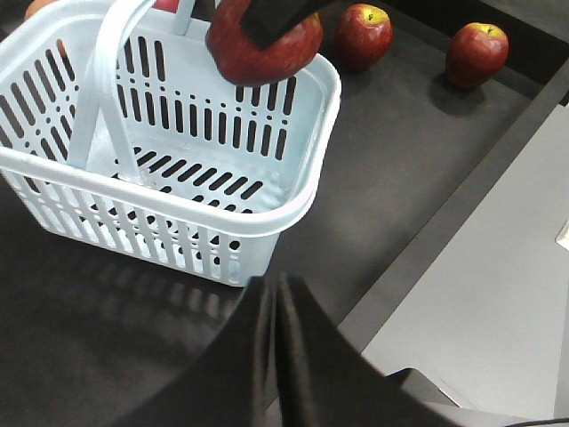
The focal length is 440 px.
**What is the depth value of the table at pixel (400,177)?**
51.6 cm

**distance the spot at pixel (103,87) and the table at pixel (400,177)**
37.2 cm

**Between the spot at pixel (163,234) and the spot at pixel (471,67), which is further from where the shot was taken?**
the spot at pixel (471,67)

**What's the camera depth reading for the spot at pixel (193,262)?**
37.8 cm

**What is the distance between the camera and the spot at pixel (460,126)?**
58.0 cm

**Tell me the distance from the camera to the spot at pixel (103,87).**
23.4 cm

**Which is closer to the camera if you compare the spot at pixel (300,82) and the spot at pixel (338,352)?**
the spot at pixel (338,352)

